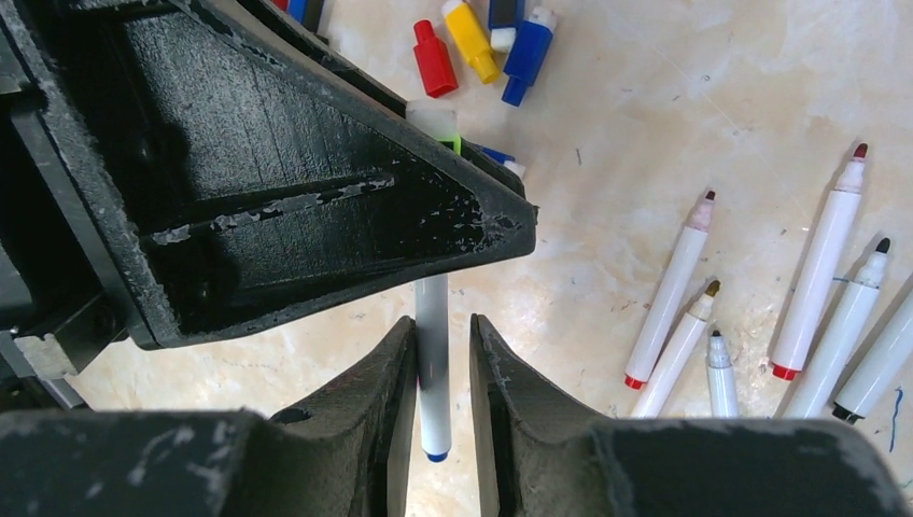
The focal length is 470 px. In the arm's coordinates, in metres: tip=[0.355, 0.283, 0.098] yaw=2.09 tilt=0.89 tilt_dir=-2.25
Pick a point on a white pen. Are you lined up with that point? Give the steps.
White pen: pixel (655, 333)
Where the gripper would land, going straight down: (515, 296)
Gap right in the picture ~ 0.063 m
Gap up in the picture ~ -0.012 m
Picture right, in the arm's axes = (cos(yaw), sin(yaw)) = (cos(2.09), sin(2.09)) = (-0.496, 0.868)
Picture up, in the arm's axes = (-sin(yaw), cos(yaw)) = (-0.868, -0.496)
Move = gap right * picture right + gap up * picture up = 0.063 * (-0.496, 0.868) + (-0.012) * (-0.868, -0.496) = (-0.021, 0.061) m
Target = tip + move = (0.355, 0.283) + (-0.021, 0.061) = (0.334, 0.344) m
Length of the move = sqrt((-0.021)**2 + 0.061**2) = 0.065 m
Lined up (within 0.02 m)? 0.065 >= 0.02, so no
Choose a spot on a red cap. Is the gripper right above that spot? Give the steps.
Red cap: pixel (432, 58)
Where the gripper would land, going straight down: (515, 296)
Gap right in the picture ~ -0.036 m
Gap up in the picture ~ 0.109 m
Picture right, in the arm's axes = (cos(yaw), sin(yaw)) = (cos(2.09), sin(2.09)) = (-0.496, 0.868)
Picture up, in the arm's axes = (-sin(yaw), cos(yaw)) = (-0.868, -0.496)
Move = gap right * picture right + gap up * picture up = -0.036 * (-0.496, 0.868) + 0.109 * (-0.868, -0.496) = (-0.077, -0.085) m
Target = tip + move = (0.355, 0.283) + (-0.077, -0.085) = (0.278, 0.198) m
Length of the move = sqrt((-0.077)**2 + (-0.085)**2) = 0.115 m
Lined up (within 0.02 m)? 0.115 >= 0.02, so no
